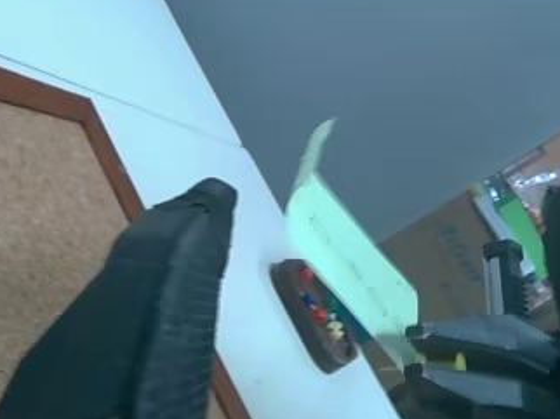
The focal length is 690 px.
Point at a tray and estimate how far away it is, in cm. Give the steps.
Position in the image: (313, 324)
Edges: (288, 260), (343, 365)
Span in the image = √((343 - 288)² + (365 - 260)²) = 119 px
Actual span ≈ 8.9 cm
Depth = focal length · actual span / span in the image = 690 · 8.9 / 119 = 51.6 cm
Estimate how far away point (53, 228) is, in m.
0.25
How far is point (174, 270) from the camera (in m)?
0.07
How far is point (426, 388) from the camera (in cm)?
16.7
